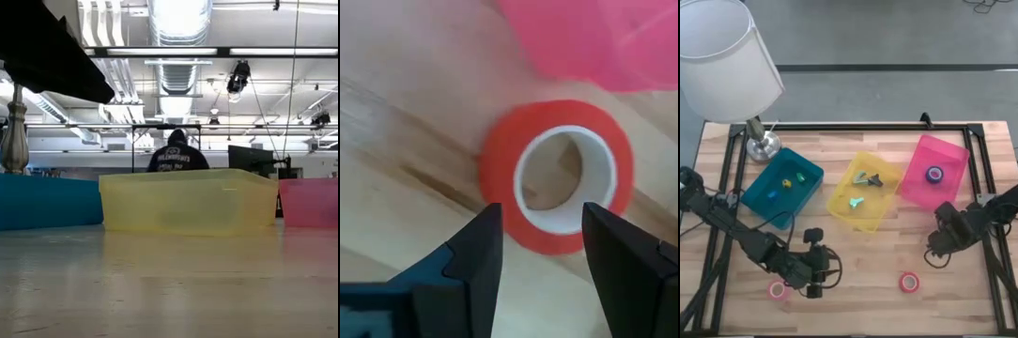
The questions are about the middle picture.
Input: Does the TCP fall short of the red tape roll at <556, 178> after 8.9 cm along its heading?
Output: no
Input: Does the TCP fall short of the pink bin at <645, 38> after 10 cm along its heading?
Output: no
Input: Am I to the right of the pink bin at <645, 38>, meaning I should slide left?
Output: no
